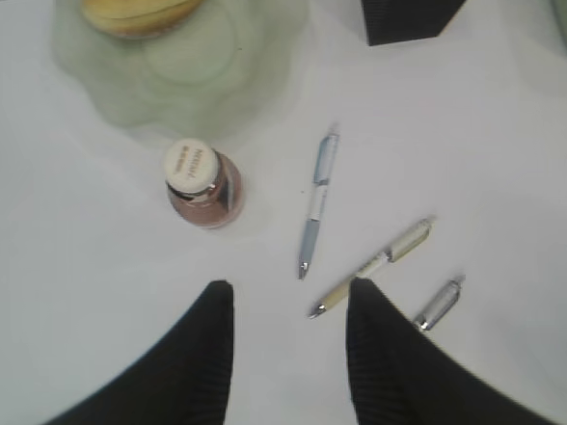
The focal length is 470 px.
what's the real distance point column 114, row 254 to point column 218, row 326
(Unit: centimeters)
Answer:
~35.8 cm
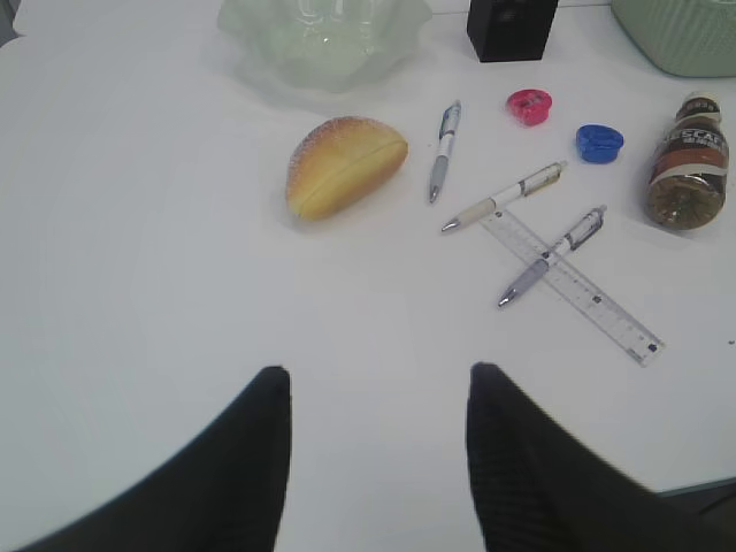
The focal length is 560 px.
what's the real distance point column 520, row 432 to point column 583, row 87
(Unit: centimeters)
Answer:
~59.3 cm
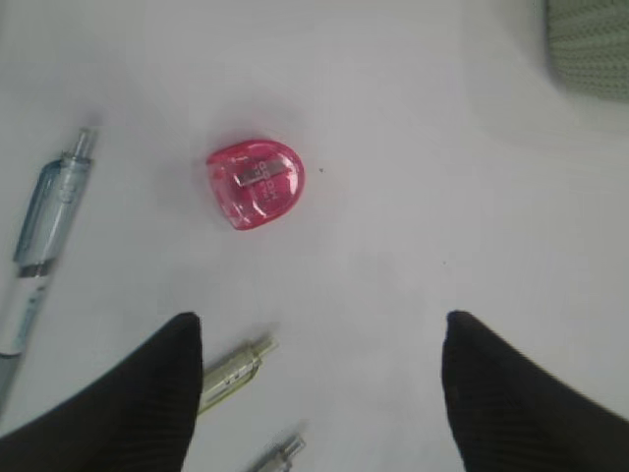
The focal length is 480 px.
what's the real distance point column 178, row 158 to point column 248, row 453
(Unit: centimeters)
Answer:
~15.4 cm
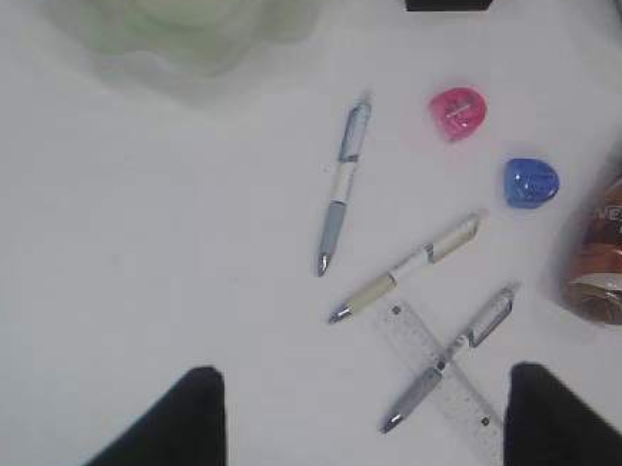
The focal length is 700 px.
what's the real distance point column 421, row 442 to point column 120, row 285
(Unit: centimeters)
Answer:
~22.7 cm
